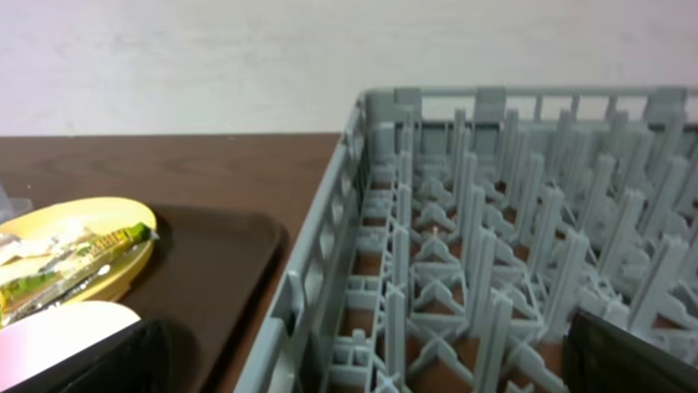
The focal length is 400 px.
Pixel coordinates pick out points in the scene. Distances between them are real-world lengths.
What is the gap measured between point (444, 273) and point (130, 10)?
0.54 m

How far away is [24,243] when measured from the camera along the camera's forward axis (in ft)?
1.28

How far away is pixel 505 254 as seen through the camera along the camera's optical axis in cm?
33.5

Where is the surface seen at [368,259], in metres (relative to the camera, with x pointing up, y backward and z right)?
(-0.057, -0.359, 0.018)

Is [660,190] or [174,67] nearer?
[660,190]

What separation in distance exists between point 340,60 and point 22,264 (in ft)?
1.39

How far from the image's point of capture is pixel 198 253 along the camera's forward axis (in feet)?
1.27

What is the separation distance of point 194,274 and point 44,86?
19.33 inches

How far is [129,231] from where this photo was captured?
38.2cm

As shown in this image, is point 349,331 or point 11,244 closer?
point 349,331

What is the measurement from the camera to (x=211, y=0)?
0.54 m

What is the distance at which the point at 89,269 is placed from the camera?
0.34 metres

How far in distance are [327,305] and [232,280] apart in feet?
0.39

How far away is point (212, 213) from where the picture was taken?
430mm

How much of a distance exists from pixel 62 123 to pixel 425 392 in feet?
2.29

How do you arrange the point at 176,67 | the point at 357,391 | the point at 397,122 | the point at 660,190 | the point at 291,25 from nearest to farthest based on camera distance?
1. the point at 357,391
2. the point at 660,190
3. the point at 397,122
4. the point at 291,25
5. the point at 176,67

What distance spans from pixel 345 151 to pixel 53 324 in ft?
0.77

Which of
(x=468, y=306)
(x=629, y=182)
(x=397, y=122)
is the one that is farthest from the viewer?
(x=397, y=122)

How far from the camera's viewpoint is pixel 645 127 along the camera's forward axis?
0.44m

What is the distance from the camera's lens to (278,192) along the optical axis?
0.47 metres

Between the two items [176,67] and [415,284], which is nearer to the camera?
[415,284]

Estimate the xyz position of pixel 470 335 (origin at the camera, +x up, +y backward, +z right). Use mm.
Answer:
(-99, -282, 87)

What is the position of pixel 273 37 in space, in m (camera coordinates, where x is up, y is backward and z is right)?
(0.214, -0.549, -0.102)
